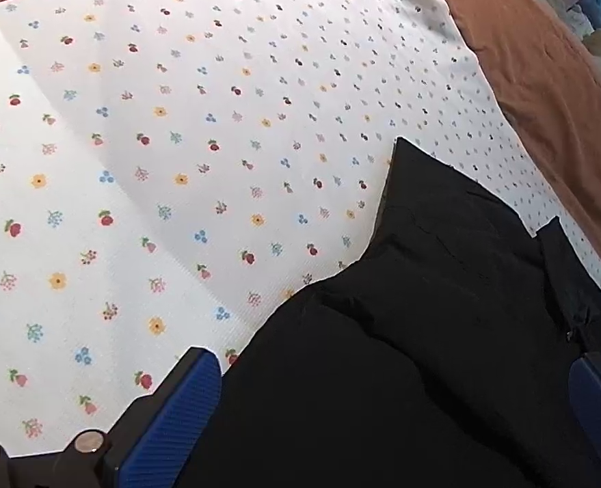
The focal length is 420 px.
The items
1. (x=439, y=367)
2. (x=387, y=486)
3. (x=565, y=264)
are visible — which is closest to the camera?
(x=387, y=486)

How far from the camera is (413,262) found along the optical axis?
10.27 inches

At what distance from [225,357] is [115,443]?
0.114 meters

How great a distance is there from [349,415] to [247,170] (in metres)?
0.148

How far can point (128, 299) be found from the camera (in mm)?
173

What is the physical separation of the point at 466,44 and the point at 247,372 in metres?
0.513

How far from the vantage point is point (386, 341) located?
22.7 cm

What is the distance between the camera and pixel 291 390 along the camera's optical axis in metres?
0.184

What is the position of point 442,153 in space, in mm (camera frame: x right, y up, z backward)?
(141, 92, -404)

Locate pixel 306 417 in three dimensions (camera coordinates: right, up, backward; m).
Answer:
(0.000, -0.078, -0.180)

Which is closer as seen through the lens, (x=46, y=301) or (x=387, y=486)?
(x=46, y=301)

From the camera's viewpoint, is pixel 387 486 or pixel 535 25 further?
pixel 535 25

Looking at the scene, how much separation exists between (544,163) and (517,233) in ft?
0.815

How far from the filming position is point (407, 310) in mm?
237

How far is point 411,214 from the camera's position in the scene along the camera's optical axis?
0.287 m

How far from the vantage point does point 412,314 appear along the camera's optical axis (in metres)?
0.238

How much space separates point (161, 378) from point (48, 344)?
5.0 centimetres

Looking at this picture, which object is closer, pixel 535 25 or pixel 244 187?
pixel 244 187

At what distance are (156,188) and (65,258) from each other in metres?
0.061

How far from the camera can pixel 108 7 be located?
0.230 meters

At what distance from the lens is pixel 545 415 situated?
0.910 ft

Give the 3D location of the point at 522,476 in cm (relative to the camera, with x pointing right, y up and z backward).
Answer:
(15.6, -17.8, -25.1)

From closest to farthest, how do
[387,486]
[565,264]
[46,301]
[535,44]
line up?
[46,301] → [387,486] → [565,264] → [535,44]
